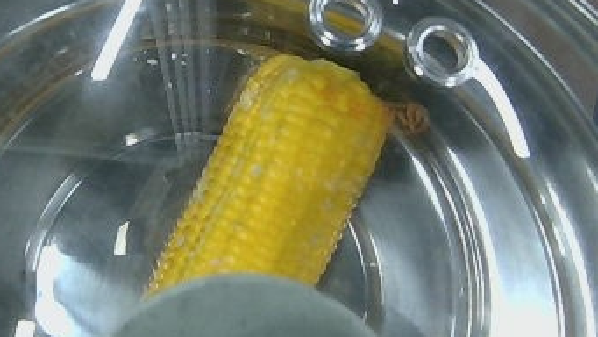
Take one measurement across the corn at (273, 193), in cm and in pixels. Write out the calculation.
Physical span: about 4.9 cm
Opposite edges: (207, 161), (344, 228)
Span in pixels = sqrt((344 - 207)^2 + (228 - 161)^2) = 153 px
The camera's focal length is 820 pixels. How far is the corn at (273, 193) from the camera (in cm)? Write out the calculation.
Depth = focal length * physical span / span in pixels = 820 * 4.9 / 153 = 26.3 cm
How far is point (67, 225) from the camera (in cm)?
29.8
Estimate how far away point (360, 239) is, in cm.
30.3
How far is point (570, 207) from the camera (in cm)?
22.3
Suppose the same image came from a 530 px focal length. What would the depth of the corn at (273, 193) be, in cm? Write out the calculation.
Depth = focal length * physical span / span in pixels = 530 * 4.9 / 153 = 17.0 cm
